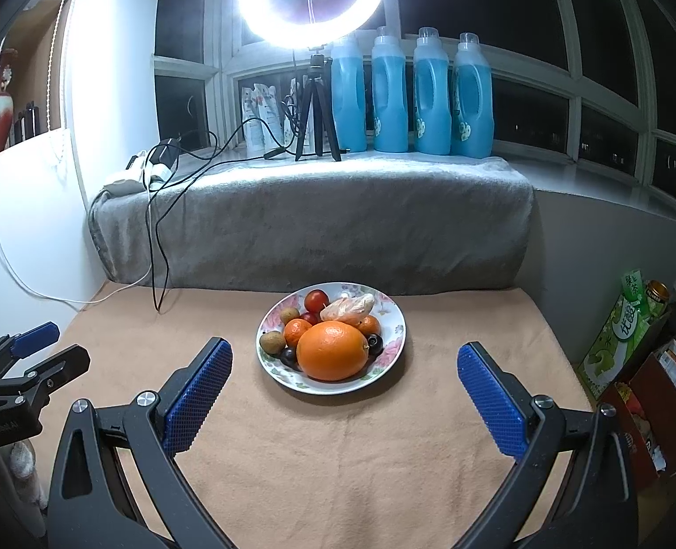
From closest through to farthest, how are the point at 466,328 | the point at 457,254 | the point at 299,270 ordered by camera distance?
the point at 466,328 → the point at 457,254 → the point at 299,270

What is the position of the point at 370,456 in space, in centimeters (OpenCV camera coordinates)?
(2.8, 16.4, 20.5)

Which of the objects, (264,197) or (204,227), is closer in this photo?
(264,197)

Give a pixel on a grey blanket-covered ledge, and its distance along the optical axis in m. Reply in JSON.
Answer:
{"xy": [314, 224], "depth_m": 0.364}

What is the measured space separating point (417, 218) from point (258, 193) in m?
0.215

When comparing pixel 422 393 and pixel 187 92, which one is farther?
pixel 187 92

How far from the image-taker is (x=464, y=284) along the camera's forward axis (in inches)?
15.22

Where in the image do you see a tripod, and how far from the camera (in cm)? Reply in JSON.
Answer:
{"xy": [316, 113], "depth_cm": 44.0}

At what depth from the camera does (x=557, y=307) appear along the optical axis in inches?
15.87

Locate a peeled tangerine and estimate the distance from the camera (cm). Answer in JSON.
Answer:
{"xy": [347, 309], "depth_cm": 28.5}

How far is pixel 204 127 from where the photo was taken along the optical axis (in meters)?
0.908

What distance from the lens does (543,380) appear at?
0.232m

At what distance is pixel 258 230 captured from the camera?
14.86 inches

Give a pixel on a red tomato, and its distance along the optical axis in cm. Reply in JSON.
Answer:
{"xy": [316, 300], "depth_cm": 35.2}

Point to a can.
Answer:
(657,300)

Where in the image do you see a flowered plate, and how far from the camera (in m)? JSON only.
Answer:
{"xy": [396, 335], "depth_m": 0.301}

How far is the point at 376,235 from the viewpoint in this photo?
0.362m

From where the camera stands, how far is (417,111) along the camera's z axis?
49.6cm

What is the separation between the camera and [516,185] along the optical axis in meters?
0.300

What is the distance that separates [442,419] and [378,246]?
0.775ft

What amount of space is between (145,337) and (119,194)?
29.3 centimetres

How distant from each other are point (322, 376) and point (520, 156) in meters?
1.013

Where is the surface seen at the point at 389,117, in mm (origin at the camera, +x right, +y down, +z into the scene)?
(105, -323, 488)
